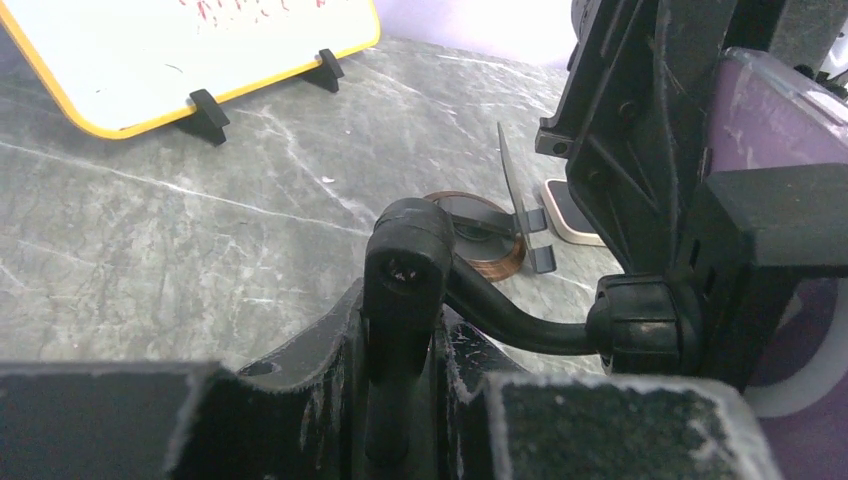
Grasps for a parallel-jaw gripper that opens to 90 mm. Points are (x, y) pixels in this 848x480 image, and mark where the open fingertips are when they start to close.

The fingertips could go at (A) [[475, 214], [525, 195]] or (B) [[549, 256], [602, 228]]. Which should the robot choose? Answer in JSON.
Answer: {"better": "A", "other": "finger_hits_object"}

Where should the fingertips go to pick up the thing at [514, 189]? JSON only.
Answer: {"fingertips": [[496, 237], [528, 205]]}

